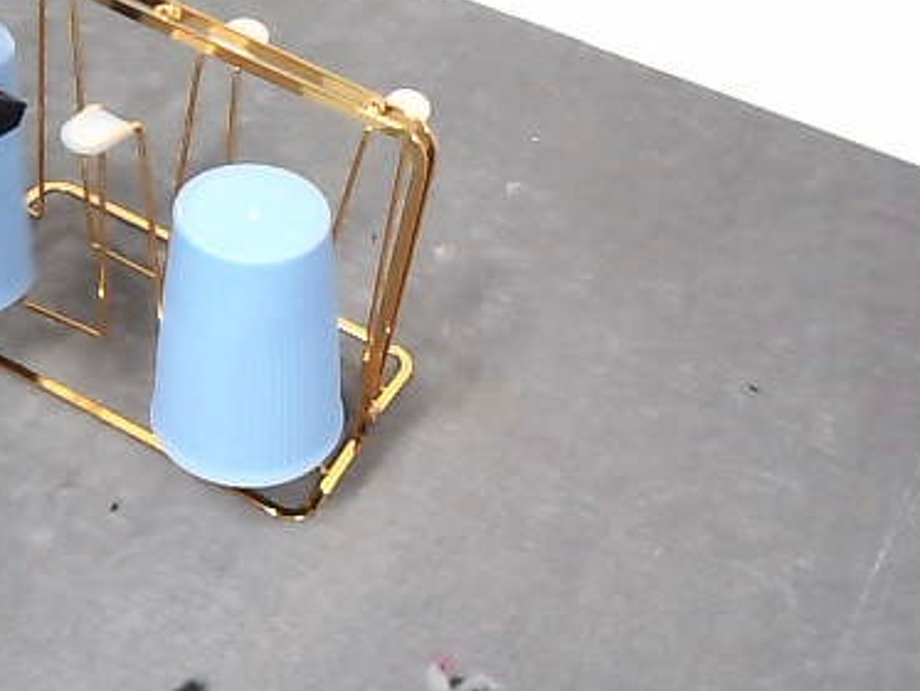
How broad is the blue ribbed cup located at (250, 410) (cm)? 6.4 cm
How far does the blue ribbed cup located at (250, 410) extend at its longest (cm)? 12.4 cm
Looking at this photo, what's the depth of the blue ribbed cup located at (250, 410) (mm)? 422 mm
